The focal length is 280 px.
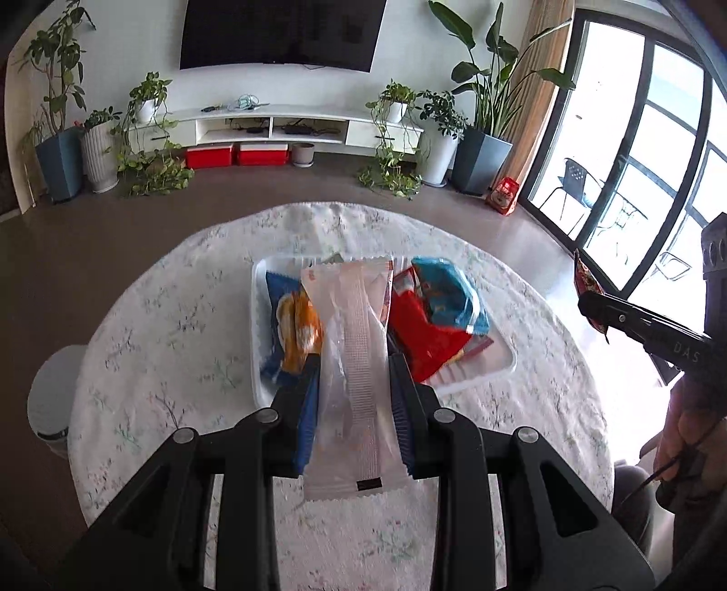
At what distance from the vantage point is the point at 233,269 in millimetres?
339

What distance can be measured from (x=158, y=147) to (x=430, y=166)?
1943 mm

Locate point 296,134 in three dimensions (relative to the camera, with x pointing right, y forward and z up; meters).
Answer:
(-0.393, 1.656, 1.067)

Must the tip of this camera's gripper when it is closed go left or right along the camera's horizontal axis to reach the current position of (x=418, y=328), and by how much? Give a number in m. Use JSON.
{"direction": "right", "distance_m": 0.060}

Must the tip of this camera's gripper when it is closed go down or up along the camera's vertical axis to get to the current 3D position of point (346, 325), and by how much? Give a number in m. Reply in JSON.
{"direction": "up", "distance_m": 0.021}

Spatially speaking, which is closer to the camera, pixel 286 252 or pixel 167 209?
pixel 286 252

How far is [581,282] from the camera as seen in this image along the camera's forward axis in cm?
16.0

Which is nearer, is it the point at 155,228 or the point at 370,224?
the point at 370,224

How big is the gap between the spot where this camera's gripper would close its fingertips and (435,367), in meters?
0.15

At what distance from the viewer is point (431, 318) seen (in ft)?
0.89

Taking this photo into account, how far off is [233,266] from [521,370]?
1.308 feet

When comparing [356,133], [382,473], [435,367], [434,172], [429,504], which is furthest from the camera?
[434,172]

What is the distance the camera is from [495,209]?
205.9cm

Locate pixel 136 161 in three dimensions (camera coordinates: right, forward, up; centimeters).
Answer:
(-140.1, 125.8, 84.4)

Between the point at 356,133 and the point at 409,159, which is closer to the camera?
the point at 356,133

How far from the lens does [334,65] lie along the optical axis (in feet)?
4.84

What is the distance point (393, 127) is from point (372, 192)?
1.648 ft

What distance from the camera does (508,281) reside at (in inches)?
17.35

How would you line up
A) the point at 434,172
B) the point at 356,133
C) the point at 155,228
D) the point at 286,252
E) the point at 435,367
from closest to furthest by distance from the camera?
the point at 435,367
the point at 286,252
the point at 155,228
the point at 356,133
the point at 434,172

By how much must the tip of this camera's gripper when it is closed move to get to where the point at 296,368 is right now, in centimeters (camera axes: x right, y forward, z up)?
(-4.7, 8.8, -2.7)

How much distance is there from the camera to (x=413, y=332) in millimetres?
257

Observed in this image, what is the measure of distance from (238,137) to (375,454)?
194.9 cm

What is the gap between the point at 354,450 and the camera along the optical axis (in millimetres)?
100

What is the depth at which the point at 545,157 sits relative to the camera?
6.587 ft

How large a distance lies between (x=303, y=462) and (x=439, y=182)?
2.31m

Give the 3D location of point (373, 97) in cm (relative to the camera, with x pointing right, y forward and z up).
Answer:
(14.2, 174.1, 146.3)

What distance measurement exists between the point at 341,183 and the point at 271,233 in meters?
1.47
